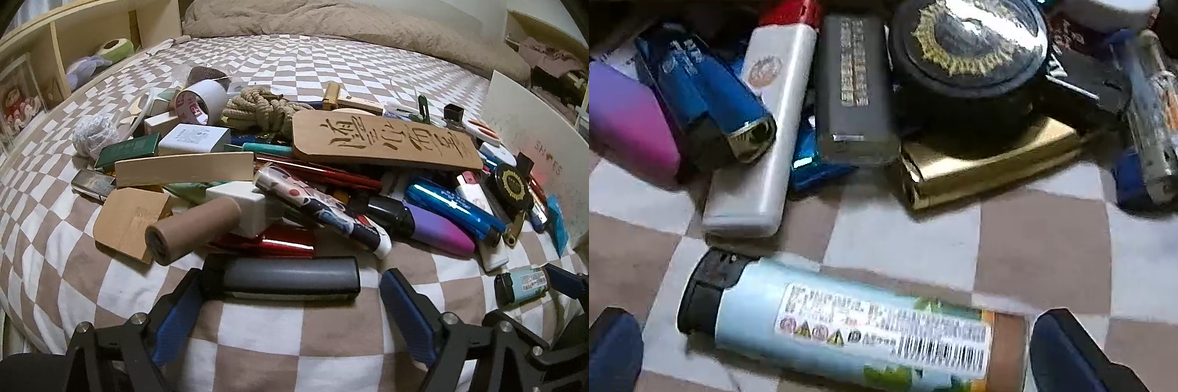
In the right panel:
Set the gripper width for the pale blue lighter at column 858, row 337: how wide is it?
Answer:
Best guess: 0.9 inches.
